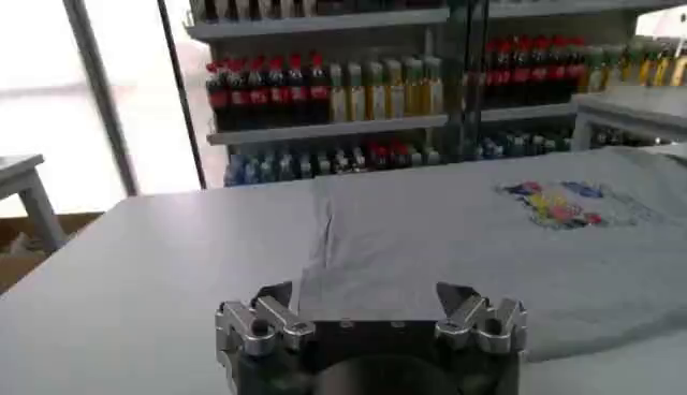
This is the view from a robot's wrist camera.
Input: Give the pixel coordinates of the shirt.
Output: (x=483, y=236)
